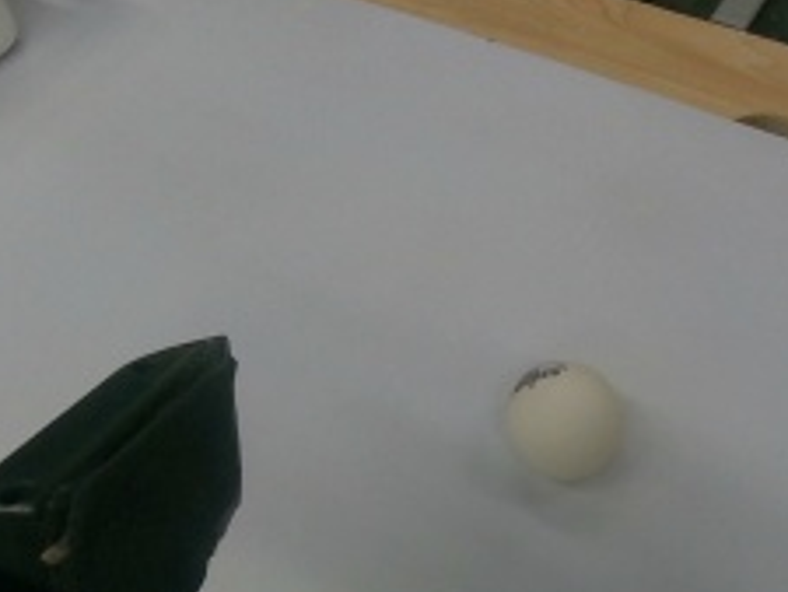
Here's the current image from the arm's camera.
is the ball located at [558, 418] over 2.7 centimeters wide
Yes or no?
Yes
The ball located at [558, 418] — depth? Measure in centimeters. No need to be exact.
Around 24 centimeters
